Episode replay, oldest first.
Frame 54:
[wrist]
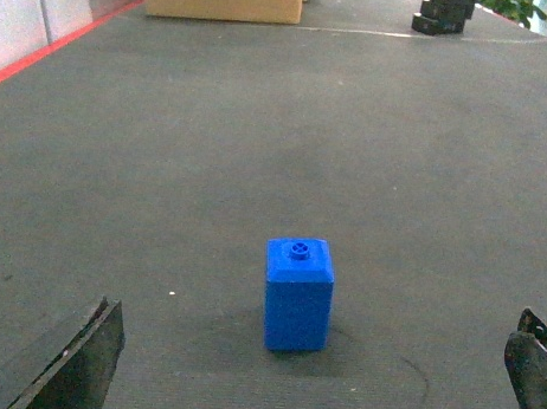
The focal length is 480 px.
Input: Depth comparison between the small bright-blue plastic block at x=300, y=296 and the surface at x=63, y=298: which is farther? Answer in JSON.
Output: {"answer": "surface at x=63, y=298"}
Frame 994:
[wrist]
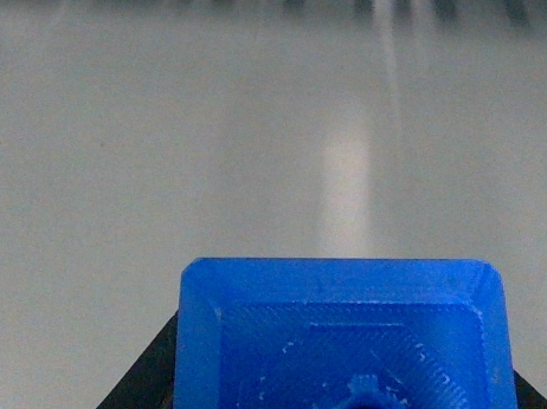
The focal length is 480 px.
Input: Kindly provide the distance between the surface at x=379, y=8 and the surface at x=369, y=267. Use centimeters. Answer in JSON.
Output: {"answer_cm": 120.5}
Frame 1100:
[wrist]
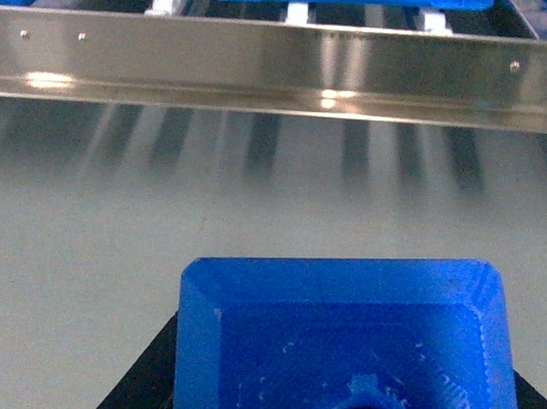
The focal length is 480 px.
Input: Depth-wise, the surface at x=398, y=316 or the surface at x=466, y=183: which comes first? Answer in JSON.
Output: {"answer": "surface at x=398, y=316"}
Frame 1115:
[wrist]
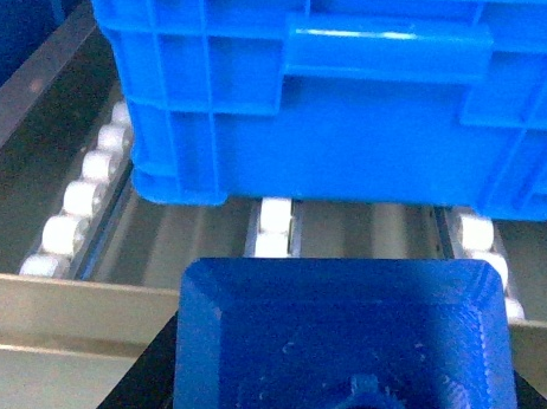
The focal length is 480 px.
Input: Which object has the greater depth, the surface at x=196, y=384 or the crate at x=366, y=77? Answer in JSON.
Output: {"answer": "crate at x=366, y=77"}
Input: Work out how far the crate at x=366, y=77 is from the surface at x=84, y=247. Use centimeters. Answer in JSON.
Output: {"answer_cm": 23.0}
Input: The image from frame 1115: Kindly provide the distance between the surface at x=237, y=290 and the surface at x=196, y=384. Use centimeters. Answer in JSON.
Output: {"answer_cm": 1.3}
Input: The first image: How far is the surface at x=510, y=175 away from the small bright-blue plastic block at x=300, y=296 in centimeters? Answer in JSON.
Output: {"answer_cm": 42.4}
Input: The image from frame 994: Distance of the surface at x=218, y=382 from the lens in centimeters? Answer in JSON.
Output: {"answer_cm": 6.1}
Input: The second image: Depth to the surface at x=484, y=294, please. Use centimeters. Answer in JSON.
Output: {"answer_cm": 6.5}
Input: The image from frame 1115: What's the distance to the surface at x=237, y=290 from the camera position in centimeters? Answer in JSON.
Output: {"answer_cm": 6.3}
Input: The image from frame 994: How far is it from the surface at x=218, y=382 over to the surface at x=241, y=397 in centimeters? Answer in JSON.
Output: {"answer_cm": 0.3}
